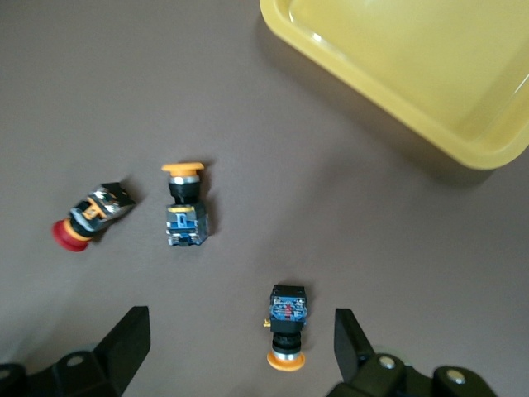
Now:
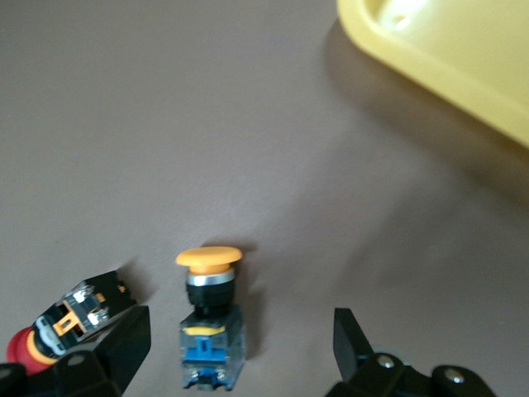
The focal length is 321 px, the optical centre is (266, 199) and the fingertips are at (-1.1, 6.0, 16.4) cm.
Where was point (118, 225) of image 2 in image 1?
[118, 151]
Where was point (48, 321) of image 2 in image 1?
[78, 210]
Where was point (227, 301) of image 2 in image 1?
[195, 194]
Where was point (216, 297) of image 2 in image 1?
[188, 190]
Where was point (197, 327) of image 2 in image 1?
[177, 207]
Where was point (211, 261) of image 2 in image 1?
[184, 167]
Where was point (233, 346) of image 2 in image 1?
[200, 221]
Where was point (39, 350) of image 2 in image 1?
[75, 231]
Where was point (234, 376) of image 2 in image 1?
[201, 240]
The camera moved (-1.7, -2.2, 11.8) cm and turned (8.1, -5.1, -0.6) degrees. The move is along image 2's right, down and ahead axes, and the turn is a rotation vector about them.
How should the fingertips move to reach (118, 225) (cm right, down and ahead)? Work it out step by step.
Match in image 1: (118, 151)
Lens distortion: small
With the camera's turn undone = (118, 151) rotated by (-8.1, 5.1, 0.6) degrees = (153, 196)
Shift in x = 153 − 118 = 35 px
Pixels from centre = 153 − 266 = -113 px
Depth = (focal length × move right − pixels from centre × move ahead) / shift = (321 × (-1.7) − (-113) × 11.8) / 35 = (-545.7 − (-1333.4)) / 35 = 787.7 / 35 = 22.5 cm
Right of the camera = (x − centre x) × depth / focal length = (118 − 266) × 22.5 / 321 = -10.4 cm
Down from the camera = (y − centre y) × depth / focal length = (225 − 199) × 22.5 / 321 = 1.8 cm
From the fingertips = (right, down, depth) − fingertips = (-10.4, 1.8, 22.5) − (-1.1, 6.0, 16.4) = (-9.3, -4.2, 6.1) cm
Is that point where the fingertips would close? no
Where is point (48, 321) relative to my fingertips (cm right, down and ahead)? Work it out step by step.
Match in image 1: (78, 210)
Lens distortion: small
With the camera's turn undone = (78, 210) rotated by (-8.1, 5.1, 0.6) degrees = (112, 253)
Shift in y = 253 − 321 = -68 px
Pixels from centre = 253 − 199 = 54 px
Depth = (focal length × move down − pixels from centre × move ahead) / shift = (321 × (-2.2) − 54 × 11.8) / (-68) = (-706.2 − 637.2) / (-68) = -1343.4 / (-68) = 19.8 cm
Right of the camera ≈ -13.7 cm
Down from the camera ≈ 7.6 cm
From the fingertips = (right, down, depth) − fingertips = (-13.7, 7.6, 19.8) − (-1.1, 6.0, 16.4) = (-12.6, 1.6, 3.4) cm
Is that point where the fingertips would close? no
